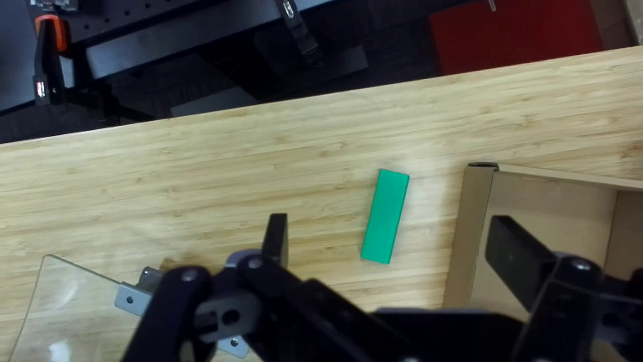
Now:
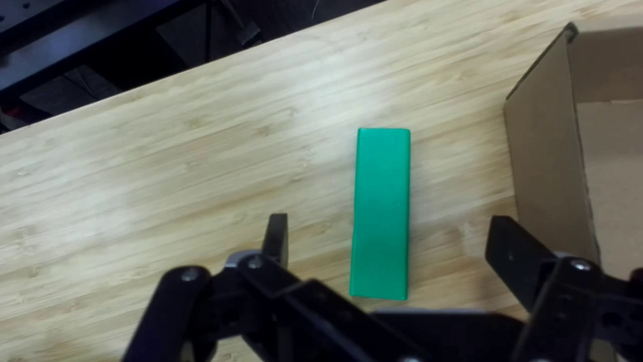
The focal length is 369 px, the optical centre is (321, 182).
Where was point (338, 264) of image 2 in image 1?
[356, 238]
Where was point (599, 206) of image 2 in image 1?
hidden
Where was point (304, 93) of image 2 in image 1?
[352, 134]
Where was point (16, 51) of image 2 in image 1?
[135, 38]
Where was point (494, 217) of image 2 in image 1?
on the gripper
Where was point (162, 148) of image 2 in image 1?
[259, 153]
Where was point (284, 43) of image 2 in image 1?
[344, 98]
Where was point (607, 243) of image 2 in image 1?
hidden
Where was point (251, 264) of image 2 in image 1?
on the gripper
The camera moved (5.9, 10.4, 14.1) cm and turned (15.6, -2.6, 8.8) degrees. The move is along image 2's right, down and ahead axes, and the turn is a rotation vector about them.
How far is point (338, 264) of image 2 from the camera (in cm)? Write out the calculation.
In image 1: (356, 238)
Lens distortion: small
With the camera's turn undone = (356, 238) rotated by (-15.6, 2.6, -8.8) degrees = (394, 340)
Shift in y = 340 - 264 = 76 px
Pixels from centre = 340 - 182 = 158 px
Depth = (focal length * move down - pixels from centre * move ahead) / shift = (369 * 10.4 - 158 * 14.1) / 76 = (3837.6 - 2227.8) / 76 = 1609.8 / 76 = 21.2 cm
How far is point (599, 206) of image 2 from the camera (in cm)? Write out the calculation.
In image 1: hidden, so can't triangulate
Depth ≈ 19.5 cm
